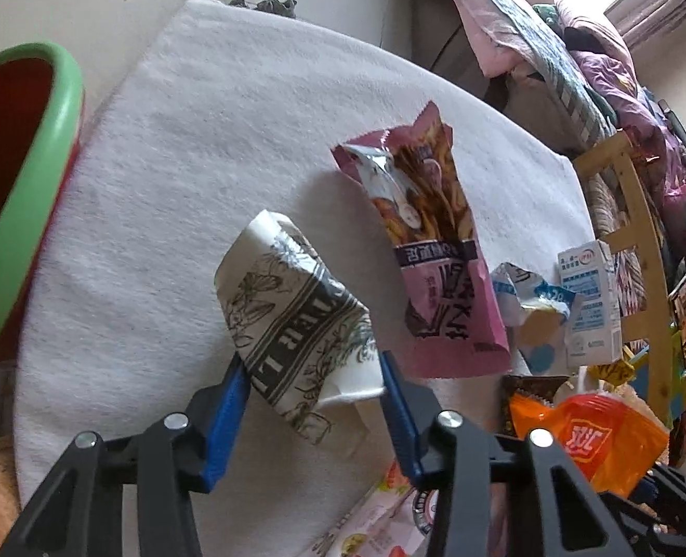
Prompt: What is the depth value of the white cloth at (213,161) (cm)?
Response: Around 15.5 centimetres.

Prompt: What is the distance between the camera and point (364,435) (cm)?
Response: Around 10.2 centimetres.

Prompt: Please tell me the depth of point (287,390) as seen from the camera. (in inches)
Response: Around 4.1 inches.

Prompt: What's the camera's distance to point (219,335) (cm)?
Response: Around 13.6 centimetres.

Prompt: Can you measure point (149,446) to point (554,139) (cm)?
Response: Around 81.4 centimetres.

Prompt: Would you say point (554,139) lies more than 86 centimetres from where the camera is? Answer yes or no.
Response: No.

